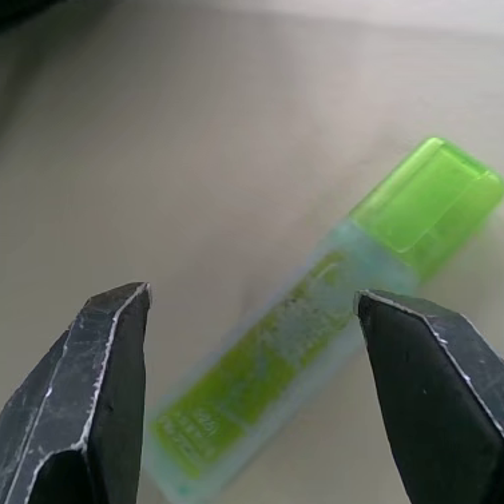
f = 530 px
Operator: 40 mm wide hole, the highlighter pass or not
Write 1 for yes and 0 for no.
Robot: 1
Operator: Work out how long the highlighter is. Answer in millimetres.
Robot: The estimated length of the highlighter is 109 mm.
